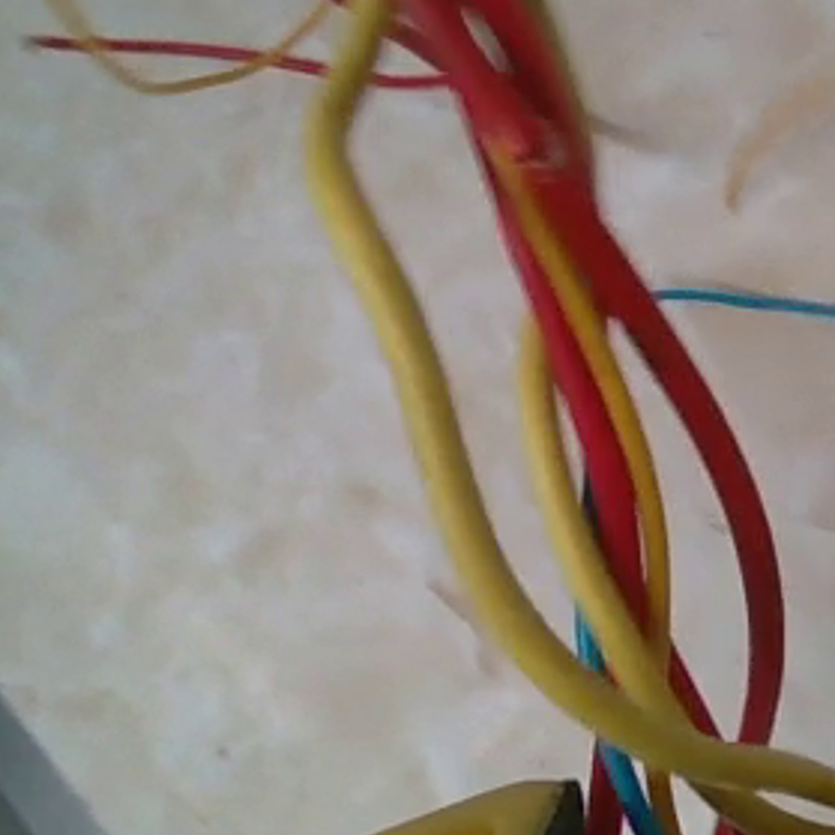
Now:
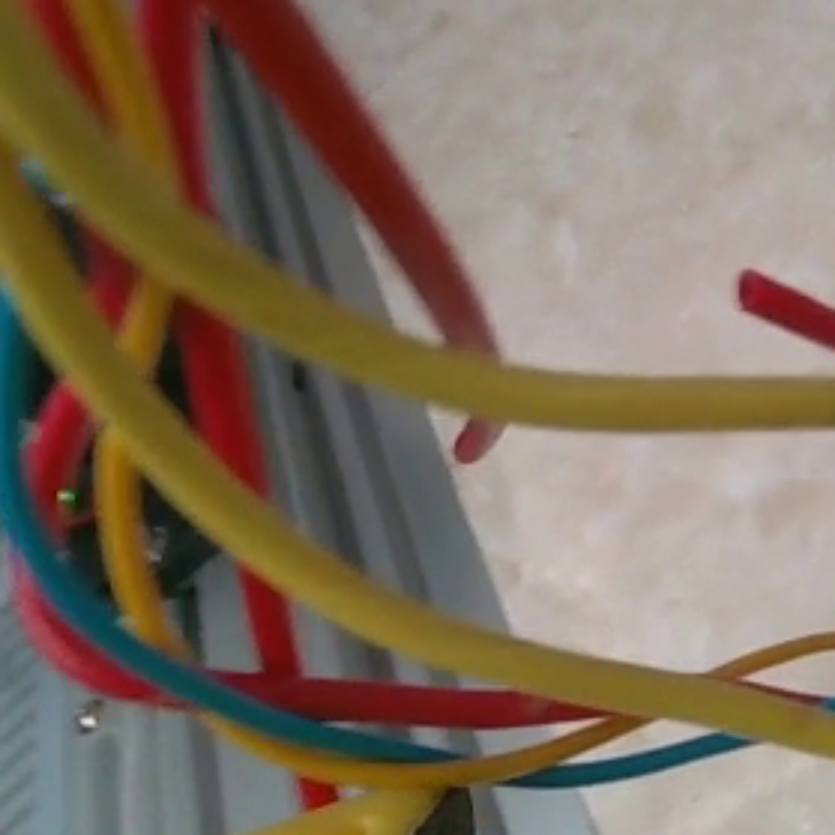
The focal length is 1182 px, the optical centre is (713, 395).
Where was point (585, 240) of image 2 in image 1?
[26, 355]
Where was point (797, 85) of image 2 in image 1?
[191, 158]
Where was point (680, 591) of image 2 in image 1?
[188, 660]
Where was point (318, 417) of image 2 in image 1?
out of view
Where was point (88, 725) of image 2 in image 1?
out of view
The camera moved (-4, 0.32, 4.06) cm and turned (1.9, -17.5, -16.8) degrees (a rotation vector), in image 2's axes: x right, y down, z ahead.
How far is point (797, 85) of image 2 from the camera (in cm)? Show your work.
Match in image 1: (191, 158)
Lens distortion: small
Without the rotation = (191, 158) rotated by (-1.9, 17.5, 16.8) degrees = (655, 134)
Disparity in x = 655 - 797 = -142 px
Pixels from centre = 655 - 713 = -58 px
Depth = (focal length · move right - pixels from centre · move ahead) / disparity = (1182 · (-4) - (-58) · 4.06) / (-142) = (-4728 - (-235.48)) / (-142) = -4492.52 / (-142) = 31.6 cm
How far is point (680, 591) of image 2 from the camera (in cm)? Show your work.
Match in image 1: (188, 660)
Lens distortion: small
Without the rotation = (188, 660) rotated by (-1.9, 17.5, 16.8) degrees = (520, 576)
Disparity in x = 520 - 680 = -160 px
Pixels from centre = 520 - 713 = -193 px
Depth = (focal length · move right - pixels from centre · move ahead) / disparity = (1182 · (-4) - (-193) · 4.06) / (-160) = (-4728 - (-783.58)) / (-160) = -3944.42 / (-160) = 24.7 cm
